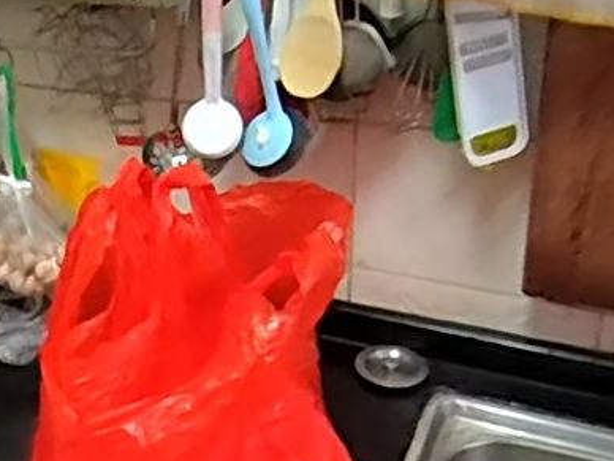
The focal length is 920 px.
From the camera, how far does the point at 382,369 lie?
49.65 inches

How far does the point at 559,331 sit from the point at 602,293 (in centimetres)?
10.4

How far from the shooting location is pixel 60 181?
1300 millimetres

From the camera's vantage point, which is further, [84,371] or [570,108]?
[570,108]

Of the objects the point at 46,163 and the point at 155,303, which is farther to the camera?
the point at 46,163

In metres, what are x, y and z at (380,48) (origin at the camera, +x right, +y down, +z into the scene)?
(0.080, -0.204, 1.055)

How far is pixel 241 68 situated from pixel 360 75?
0.14 meters

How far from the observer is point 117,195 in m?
0.81

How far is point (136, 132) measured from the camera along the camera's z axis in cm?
126.7

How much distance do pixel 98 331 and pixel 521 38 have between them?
1.840 ft

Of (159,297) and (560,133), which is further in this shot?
(560,133)

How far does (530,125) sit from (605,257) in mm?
179

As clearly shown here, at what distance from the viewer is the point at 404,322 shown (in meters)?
1.31

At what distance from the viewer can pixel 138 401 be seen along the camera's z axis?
0.79 metres

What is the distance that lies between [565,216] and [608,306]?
0.448 feet

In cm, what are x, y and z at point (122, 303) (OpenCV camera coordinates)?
(-16.7, 6.6, 82.4)

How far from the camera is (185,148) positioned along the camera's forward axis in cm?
108.5

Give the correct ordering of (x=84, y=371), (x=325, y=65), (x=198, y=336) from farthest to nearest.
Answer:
(x=325, y=65) → (x=198, y=336) → (x=84, y=371)

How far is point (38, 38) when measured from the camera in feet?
4.06

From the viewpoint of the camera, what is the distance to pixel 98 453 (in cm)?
79.8

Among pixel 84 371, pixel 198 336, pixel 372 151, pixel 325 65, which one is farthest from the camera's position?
pixel 372 151

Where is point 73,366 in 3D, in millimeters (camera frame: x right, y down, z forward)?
(-197, 116, 762)

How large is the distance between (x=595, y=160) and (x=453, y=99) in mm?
167
